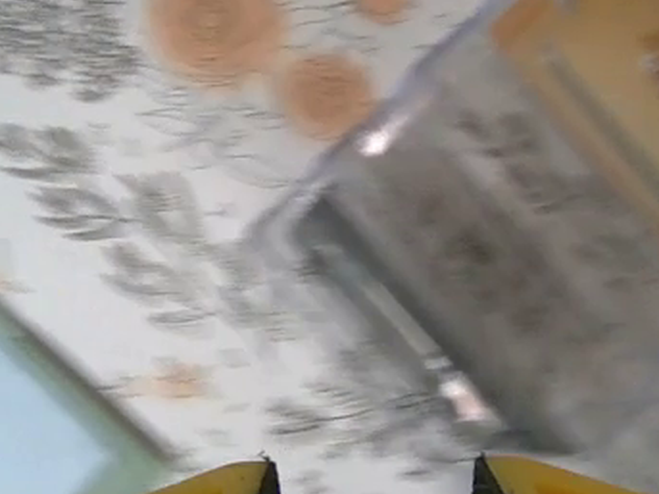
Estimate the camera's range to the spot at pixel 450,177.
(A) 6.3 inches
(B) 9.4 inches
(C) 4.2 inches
(B)
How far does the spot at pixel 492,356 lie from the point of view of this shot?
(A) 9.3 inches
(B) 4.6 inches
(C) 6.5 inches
(A)
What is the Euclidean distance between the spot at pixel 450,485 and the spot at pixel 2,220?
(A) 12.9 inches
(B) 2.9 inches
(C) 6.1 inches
(C)
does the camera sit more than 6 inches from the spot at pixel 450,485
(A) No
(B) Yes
(B)
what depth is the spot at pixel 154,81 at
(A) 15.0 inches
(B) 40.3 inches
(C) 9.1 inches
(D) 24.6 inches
(C)
